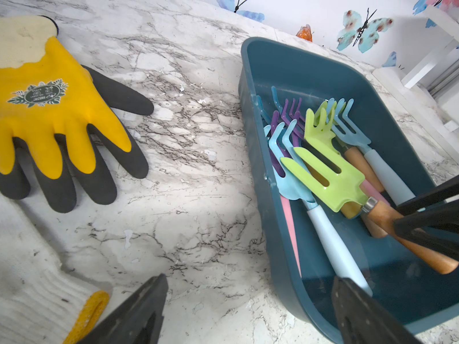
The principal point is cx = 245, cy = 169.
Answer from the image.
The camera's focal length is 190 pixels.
Suppose the fingertips of the gripper sit at the origin. Along the camera axes, x right, y down, z forward, where is the gardening glove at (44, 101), in mm?
Answer:
[-195, -117, 88]
